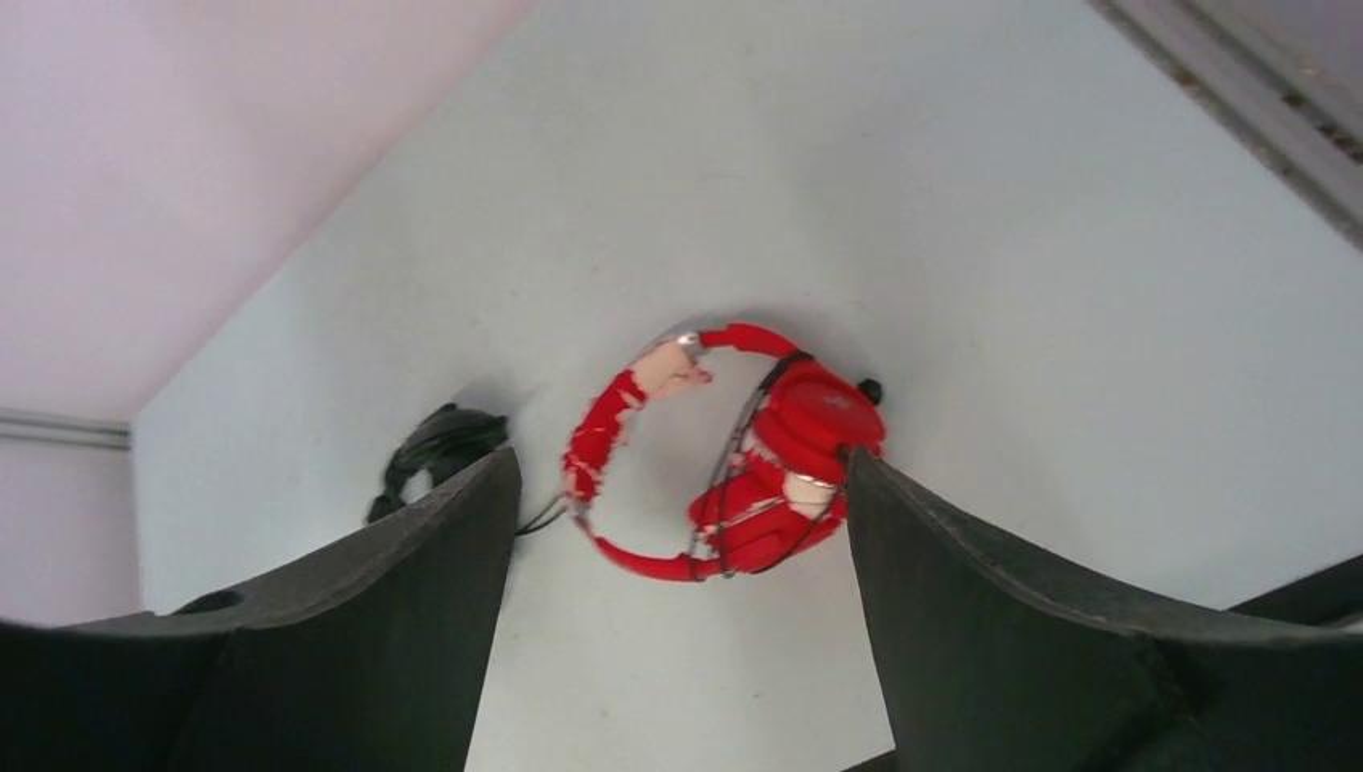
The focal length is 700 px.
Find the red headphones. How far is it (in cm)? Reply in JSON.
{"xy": [769, 510], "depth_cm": 36.7}
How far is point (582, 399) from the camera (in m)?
0.546
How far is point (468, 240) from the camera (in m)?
0.652
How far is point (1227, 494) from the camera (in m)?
0.333
